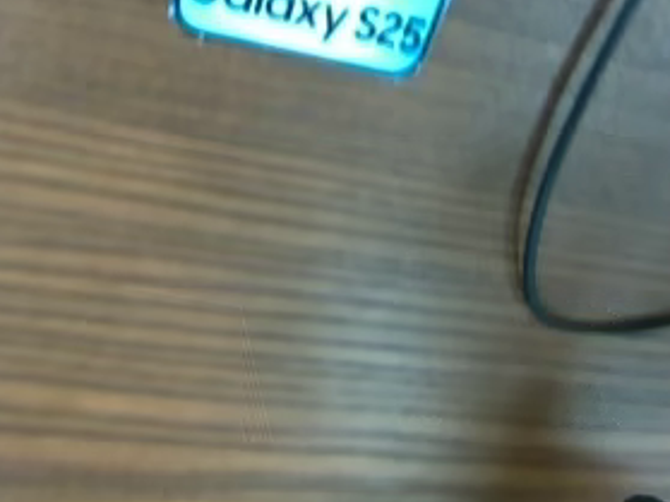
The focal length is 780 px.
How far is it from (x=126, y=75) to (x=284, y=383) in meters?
0.123

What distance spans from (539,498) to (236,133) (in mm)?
224

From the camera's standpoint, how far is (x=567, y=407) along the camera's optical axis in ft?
1.059

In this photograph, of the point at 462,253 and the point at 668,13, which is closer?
the point at 668,13

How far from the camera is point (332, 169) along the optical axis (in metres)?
0.236

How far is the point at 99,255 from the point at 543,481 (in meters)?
0.221

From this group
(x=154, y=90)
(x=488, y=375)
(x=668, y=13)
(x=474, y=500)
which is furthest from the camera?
(x=474, y=500)

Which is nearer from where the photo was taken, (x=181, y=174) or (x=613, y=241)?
(x=181, y=174)

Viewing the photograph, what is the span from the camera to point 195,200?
0.749ft

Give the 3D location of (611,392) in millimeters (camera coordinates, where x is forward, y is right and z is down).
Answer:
(326, 109, 57)

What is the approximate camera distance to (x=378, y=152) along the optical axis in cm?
23.8

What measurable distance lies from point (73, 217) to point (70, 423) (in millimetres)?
80

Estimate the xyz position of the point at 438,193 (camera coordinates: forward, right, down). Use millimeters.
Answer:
(252, 32, -18)

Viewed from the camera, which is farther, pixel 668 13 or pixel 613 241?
pixel 613 241

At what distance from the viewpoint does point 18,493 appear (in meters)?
0.267

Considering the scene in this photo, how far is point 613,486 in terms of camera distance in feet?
1.181

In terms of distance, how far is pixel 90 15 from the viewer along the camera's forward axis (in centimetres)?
19.3

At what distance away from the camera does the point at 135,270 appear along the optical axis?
0.234 metres

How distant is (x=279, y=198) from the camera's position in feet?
0.775

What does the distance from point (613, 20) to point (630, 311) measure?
0.376ft

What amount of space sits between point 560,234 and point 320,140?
96 mm

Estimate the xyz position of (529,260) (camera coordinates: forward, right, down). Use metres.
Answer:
(0.273, 0.065, 0.003)

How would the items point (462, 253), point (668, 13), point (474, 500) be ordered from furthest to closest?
point (474, 500) > point (462, 253) > point (668, 13)
